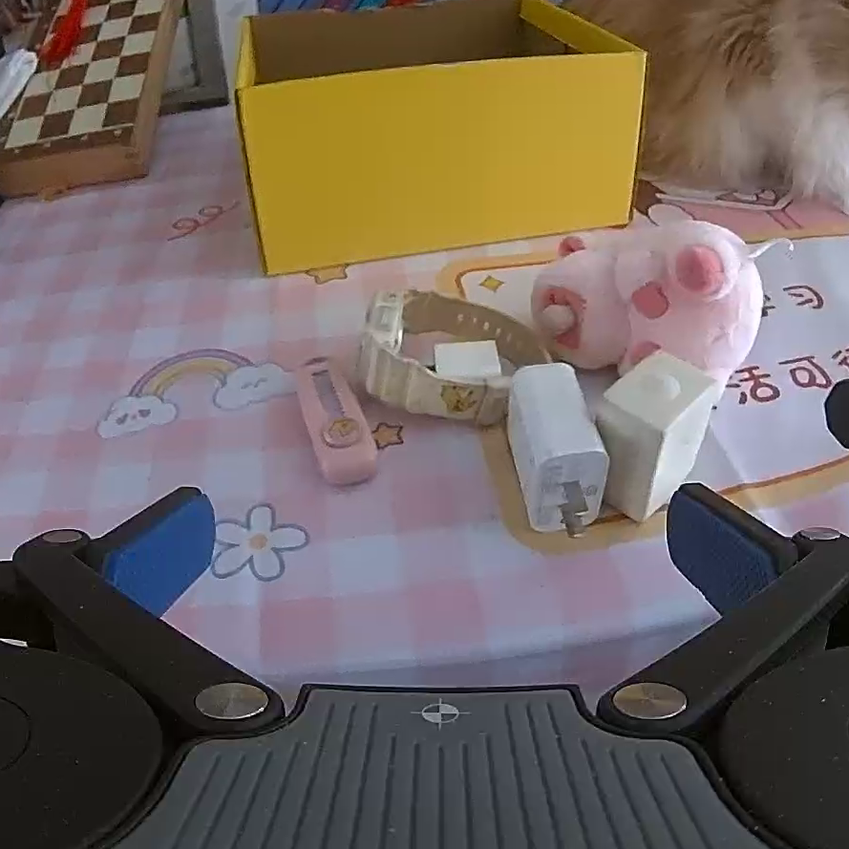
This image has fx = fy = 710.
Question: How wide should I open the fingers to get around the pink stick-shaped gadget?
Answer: 2.5 centimetres

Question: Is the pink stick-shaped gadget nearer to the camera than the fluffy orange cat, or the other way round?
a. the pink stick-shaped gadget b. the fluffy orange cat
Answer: a

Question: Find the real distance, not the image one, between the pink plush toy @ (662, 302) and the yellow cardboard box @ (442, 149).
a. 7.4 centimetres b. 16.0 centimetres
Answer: b

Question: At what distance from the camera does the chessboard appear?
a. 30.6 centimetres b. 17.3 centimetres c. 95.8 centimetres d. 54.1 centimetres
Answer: d

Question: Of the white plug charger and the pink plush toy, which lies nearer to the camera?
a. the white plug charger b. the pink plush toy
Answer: a

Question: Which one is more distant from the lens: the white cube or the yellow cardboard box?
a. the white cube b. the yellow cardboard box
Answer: b

